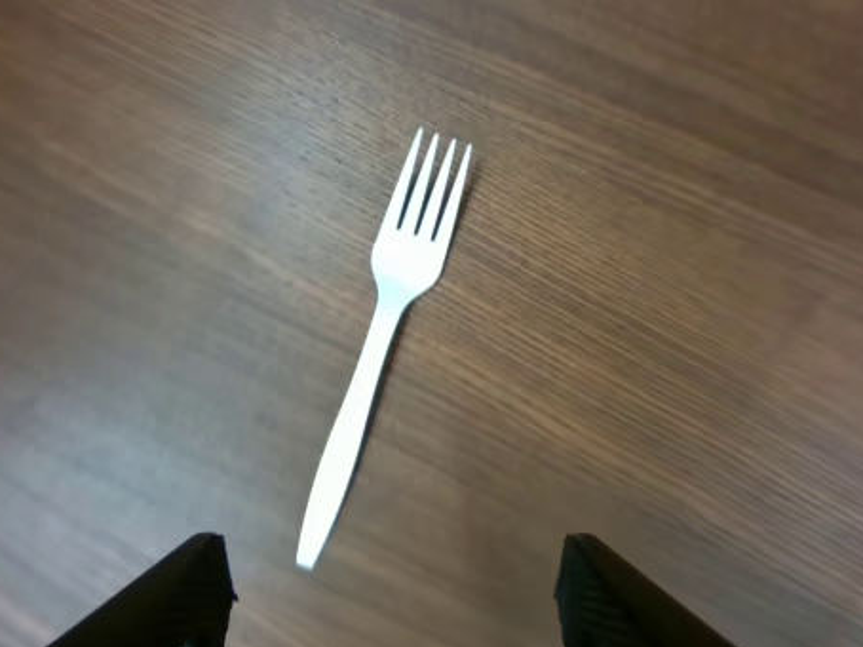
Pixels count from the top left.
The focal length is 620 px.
distance from fingertips to the white plastic fork near (413, 236) (centimetres):
16
